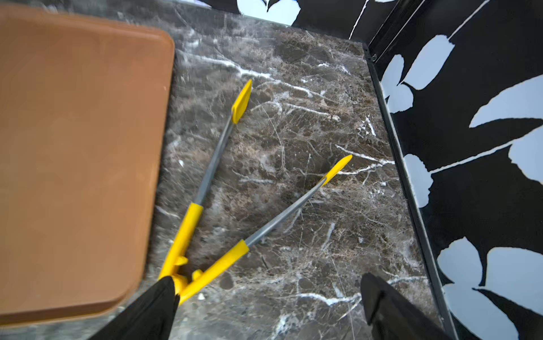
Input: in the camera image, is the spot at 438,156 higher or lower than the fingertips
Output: higher
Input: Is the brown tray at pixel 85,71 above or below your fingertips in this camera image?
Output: above
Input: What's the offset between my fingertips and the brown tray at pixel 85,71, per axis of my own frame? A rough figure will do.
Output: 265 millimeters to the left; 90 millimeters up; 241 millimeters forward
